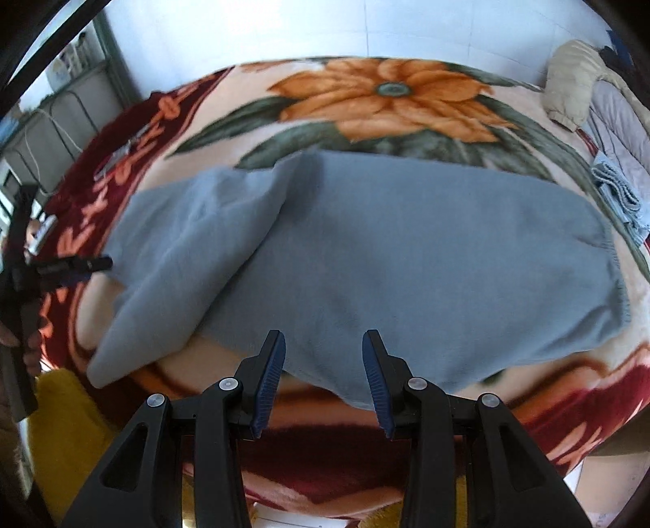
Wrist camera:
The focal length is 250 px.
1. Would the surface at [219, 215] be farther from the viewpoint than the surface at [336, 117]?
no
2. How far back from the lens is the surface at [234, 70] in centimeters? Roughly is fine. Reply in plain English.
The camera is 51 cm from the surface at [234, 70].
3. Say how far the surface at [264, 480] is from the surface at [219, 215]. I need it in centimeters. Roughly is fine. Reply in plain English.
Looks like 22 cm.
